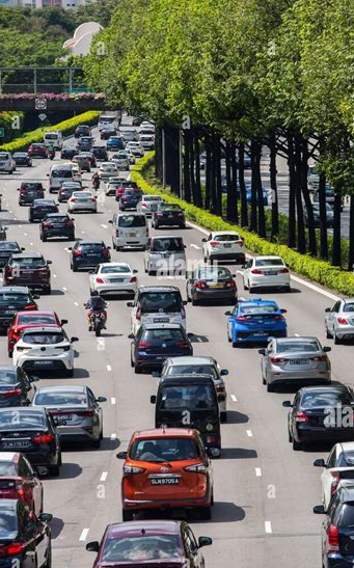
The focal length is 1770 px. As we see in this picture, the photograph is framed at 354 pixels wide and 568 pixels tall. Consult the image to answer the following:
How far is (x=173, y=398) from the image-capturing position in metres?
35.5

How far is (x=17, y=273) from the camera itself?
66602mm

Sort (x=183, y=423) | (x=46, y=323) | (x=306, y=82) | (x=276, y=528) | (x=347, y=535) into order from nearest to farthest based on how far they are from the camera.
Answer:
1. (x=347, y=535)
2. (x=276, y=528)
3. (x=183, y=423)
4. (x=46, y=323)
5. (x=306, y=82)

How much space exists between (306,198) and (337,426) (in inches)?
1688

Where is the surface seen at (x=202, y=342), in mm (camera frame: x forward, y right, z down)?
(53422, 785, 1759)

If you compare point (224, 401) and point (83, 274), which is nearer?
point (224, 401)

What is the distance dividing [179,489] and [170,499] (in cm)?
22

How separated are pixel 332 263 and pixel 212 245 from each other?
6145 mm

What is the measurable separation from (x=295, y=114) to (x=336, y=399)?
1397 inches

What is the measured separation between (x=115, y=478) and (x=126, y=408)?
27.2 ft

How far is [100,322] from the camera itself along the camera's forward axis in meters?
55.7

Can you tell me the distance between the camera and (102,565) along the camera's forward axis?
2187 centimetres

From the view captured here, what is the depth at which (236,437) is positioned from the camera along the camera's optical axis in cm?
3781

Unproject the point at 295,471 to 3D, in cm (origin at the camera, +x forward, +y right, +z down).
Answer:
(3384, 227, 360)

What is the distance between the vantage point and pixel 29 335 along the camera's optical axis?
47.2 m

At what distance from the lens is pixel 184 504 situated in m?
29.3

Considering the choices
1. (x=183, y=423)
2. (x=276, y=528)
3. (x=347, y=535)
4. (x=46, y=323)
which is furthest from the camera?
(x=46, y=323)

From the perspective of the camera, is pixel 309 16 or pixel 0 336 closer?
pixel 0 336

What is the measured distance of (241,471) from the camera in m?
34.0

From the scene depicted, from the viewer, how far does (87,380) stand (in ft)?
153

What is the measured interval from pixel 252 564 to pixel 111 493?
6.75 meters

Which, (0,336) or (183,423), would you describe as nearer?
(183,423)

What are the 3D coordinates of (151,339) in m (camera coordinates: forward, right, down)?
(47.34, -0.70, 1.48)
